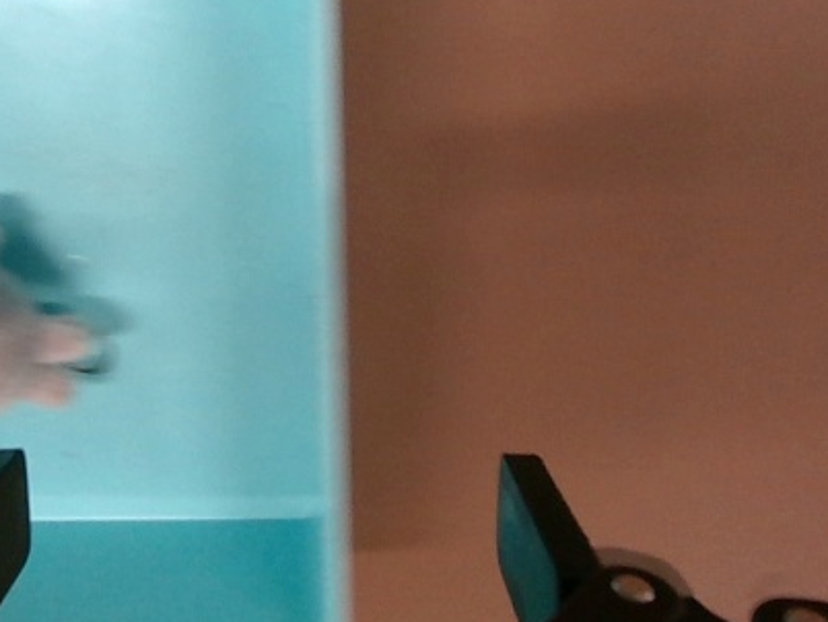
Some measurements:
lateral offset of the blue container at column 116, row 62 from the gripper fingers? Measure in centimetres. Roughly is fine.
8 centimetres to the left
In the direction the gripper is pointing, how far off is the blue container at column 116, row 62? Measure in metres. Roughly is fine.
0.19 metres
